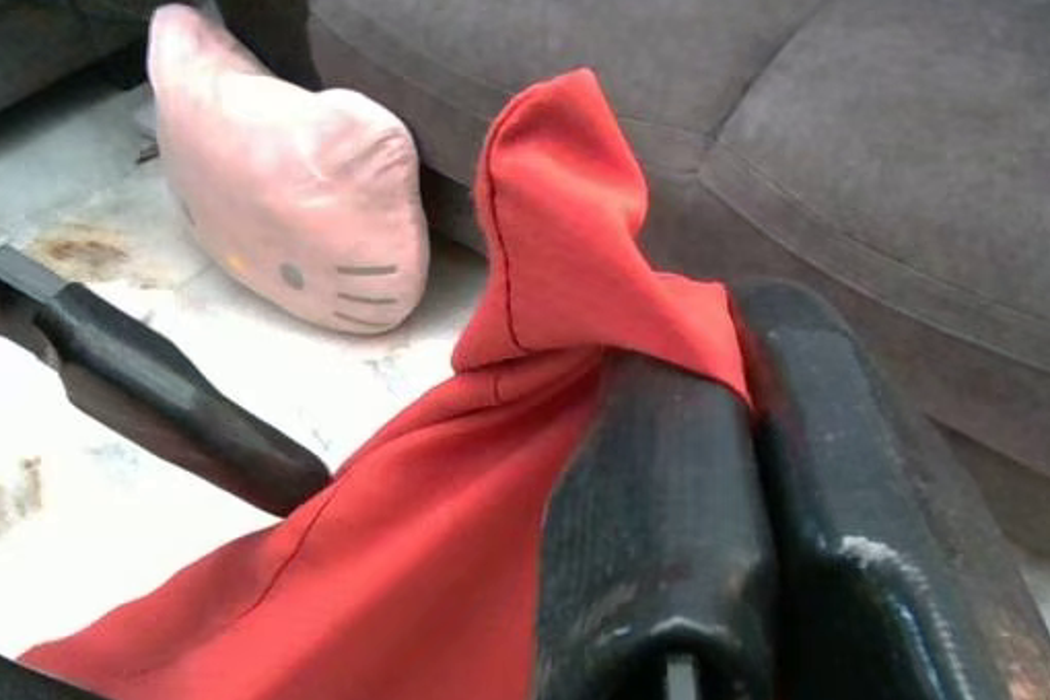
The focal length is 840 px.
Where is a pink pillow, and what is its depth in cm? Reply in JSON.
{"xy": [291, 178], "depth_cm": 95.3}
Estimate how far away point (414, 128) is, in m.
0.95
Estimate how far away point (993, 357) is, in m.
0.69
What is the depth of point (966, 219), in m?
0.69
